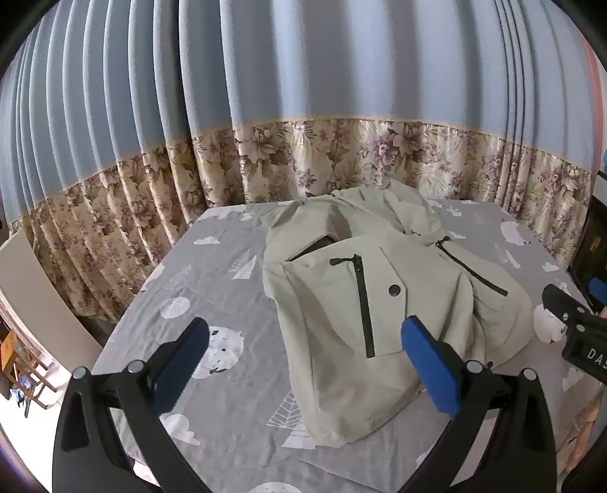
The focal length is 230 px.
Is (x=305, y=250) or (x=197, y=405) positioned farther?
(x=305, y=250)

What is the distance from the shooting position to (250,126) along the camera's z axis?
2.034ft

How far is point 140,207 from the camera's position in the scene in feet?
2.397

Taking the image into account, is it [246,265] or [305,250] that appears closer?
[305,250]

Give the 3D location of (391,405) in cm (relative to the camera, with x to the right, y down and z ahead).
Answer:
(9.0, 16.1, 18.7)

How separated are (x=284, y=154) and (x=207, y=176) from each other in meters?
0.264

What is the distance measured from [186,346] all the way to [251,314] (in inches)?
11.02

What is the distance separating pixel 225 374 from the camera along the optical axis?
0.870 feet

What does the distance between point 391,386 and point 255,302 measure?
0.818ft

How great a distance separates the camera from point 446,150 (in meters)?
0.628

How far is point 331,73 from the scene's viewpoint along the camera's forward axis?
1.743 ft

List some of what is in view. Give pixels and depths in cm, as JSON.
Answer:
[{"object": "curtain", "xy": [304, 114], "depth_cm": 57.3}, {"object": "bed", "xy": [213, 288], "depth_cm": 40.8}]

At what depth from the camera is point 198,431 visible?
0.193m

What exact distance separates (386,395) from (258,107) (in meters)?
0.738

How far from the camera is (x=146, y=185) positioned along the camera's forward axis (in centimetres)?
72.0

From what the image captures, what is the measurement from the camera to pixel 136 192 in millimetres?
701

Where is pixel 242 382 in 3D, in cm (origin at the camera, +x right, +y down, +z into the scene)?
(-7.7, 16.9, 25.5)

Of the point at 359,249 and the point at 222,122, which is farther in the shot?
the point at 222,122
